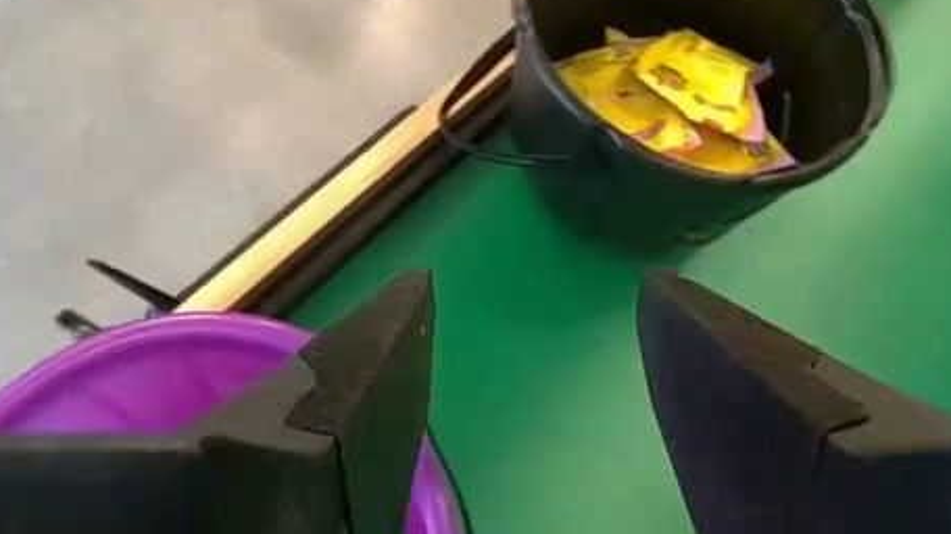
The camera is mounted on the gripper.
L/R offset to the purple bucket at pixel x=124, y=397 = left 0.137m
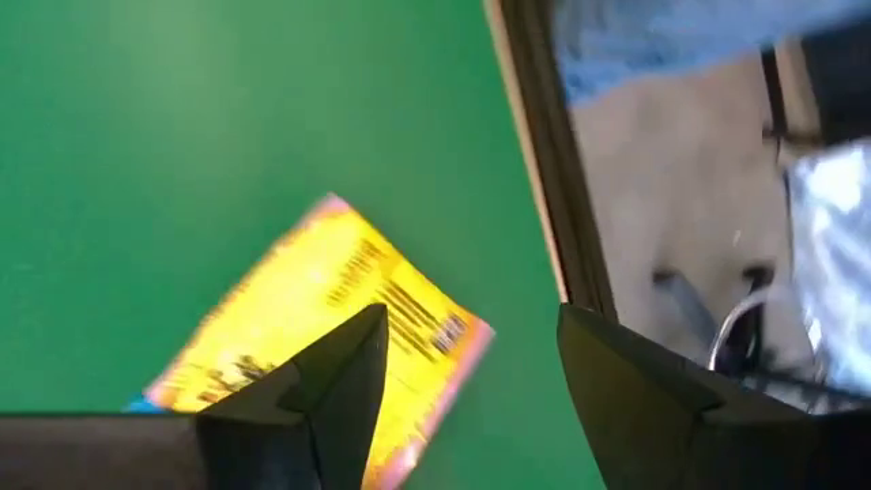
L/R offset to the yellow packet at pixel x=302, y=300 = left 0.053m
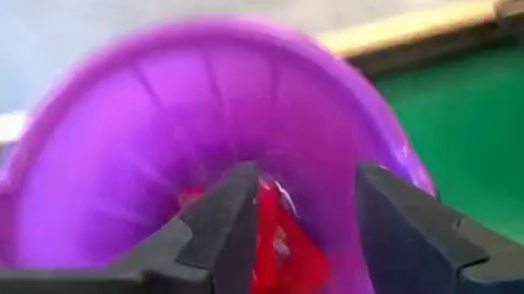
L/R offset to the purple bucket at pixel x=175, y=130 = left 0.065m
